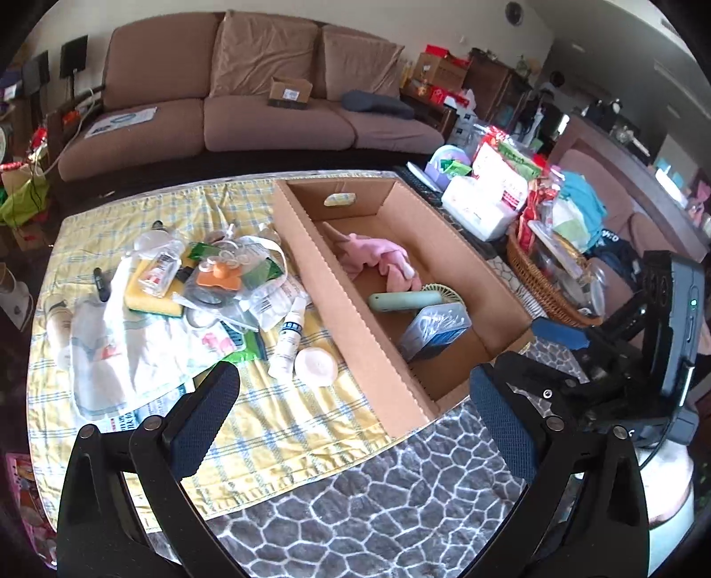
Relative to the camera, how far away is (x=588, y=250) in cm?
109.6

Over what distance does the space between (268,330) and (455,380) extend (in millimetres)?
246

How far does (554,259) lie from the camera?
47.0 centimetres

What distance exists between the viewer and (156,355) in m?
0.229

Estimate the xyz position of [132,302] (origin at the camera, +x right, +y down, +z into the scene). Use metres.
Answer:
(-0.243, 0.017, 0.229)

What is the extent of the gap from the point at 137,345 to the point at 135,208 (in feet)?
1.007

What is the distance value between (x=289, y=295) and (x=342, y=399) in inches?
5.68

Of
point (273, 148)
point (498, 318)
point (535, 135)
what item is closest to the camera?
point (498, 318)

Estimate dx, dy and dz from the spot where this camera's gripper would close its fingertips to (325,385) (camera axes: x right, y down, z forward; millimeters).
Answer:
(-30, 70, 148)

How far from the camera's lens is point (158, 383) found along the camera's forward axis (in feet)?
0.707

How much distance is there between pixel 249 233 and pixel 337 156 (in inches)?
32.66

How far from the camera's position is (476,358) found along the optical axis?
1.200 feet

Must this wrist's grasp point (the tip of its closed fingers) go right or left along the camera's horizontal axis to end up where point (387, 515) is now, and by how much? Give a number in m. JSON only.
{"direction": "right", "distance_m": 0.035}

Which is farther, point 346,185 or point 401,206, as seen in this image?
point 401,206

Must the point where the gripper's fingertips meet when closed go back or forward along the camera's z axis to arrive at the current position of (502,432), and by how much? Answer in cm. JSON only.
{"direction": "back", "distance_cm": 5.8}

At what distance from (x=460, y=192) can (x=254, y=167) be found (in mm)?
754

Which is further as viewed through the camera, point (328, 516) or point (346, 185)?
point (346, 185)

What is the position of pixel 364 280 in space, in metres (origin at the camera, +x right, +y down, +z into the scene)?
(0.016, -0.008, 0.405)

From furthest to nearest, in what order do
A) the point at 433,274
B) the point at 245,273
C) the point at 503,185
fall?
1. the point at 503,185
2. the point at 433,274
3. the point at 245,273

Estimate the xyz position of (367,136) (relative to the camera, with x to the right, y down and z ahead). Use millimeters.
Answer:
(63, -671, 1099)

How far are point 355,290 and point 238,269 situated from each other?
143 millimetres

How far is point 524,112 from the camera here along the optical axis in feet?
6.766

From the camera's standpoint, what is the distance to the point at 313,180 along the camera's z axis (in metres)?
0.397

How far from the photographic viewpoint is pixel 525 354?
40.1 cm

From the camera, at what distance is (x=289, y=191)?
354 mm

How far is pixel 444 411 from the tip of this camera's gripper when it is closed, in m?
0.127

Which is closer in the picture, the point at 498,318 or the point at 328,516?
the point at 328,516
